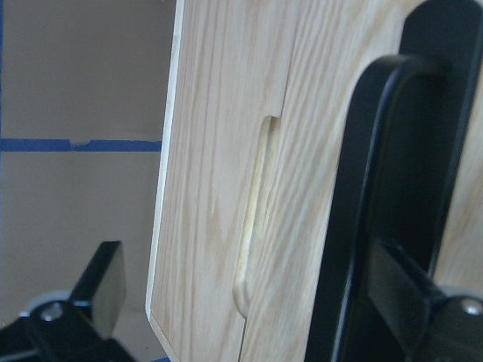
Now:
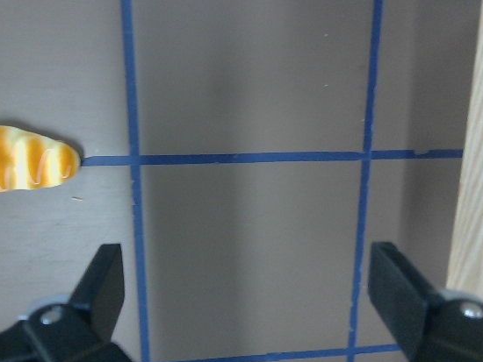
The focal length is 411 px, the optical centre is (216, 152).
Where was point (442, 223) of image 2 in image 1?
[114, 233]
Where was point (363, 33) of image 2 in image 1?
out of view
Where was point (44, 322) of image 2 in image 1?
on the gripper
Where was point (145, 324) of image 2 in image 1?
out of view
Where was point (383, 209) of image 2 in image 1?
[27, 220]
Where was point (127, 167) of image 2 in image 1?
out of view
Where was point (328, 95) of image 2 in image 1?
out of view
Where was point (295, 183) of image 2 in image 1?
out of view
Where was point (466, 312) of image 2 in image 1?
on the gripper
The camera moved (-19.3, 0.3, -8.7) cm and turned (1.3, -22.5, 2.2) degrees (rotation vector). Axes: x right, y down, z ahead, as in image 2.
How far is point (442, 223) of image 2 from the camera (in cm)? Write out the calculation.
Match in image 1: (114, 233)
Lens distortion: small
Without the rotation = (114, 233) rotated by (-1.3, 22.5, -2.2) degrees = (281, 242)
Shift in x = 281 - 442 = -161 px
Pixels from centre = 281 - 216 = 65 px
Depth = (focal length * move right - pixels from centre * move ahead) / shift = (411 * (-19.3) - 65 * (-8.7)) / (-161) = (-7932.3 - (-565.5)) / (-161) = -7366.8 / (-161) = 45.8 cm
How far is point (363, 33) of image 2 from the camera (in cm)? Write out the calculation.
Match in image 1: out of view, so can't triangulate
Estimated depth: about 39.9 cm
